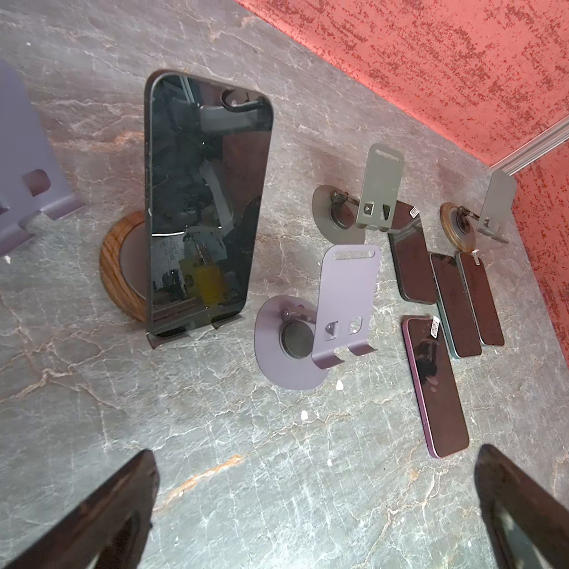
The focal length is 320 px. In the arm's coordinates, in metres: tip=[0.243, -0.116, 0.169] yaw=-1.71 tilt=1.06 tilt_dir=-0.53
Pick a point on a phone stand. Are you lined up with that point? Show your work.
Phone stand: at (299, 330)
Where the gripper would land if it went straight down: (176, 464)
Error right in the image ~ 0.089 m
Error up in the image ~ 0.102 m
Image right, in the arm's axes = (cos(yaw), sin(yaw)) = (cos(-1.71), sin(-1.71)) = (-0.139, -0.990)
Image up, in the arm's axes = (-sin(yaw), cos(yaw)) = (0.990, -0.139)
Move = error right * image right + error up * image up = 0.089 * (-0.139, -0.990) + 0.102 * (0.990, -0.139) = (0.089, -0.102) m
Target = tip + move = (0.243, -0.116) + (0.089, -0.102) = (0.332, -0.218) m
Length of the move = sqrt(0.089**2 + (-0.102)**2) = 0.135 m
Lined up (within 0.02 m)? 0.135 >= 0.02, so no
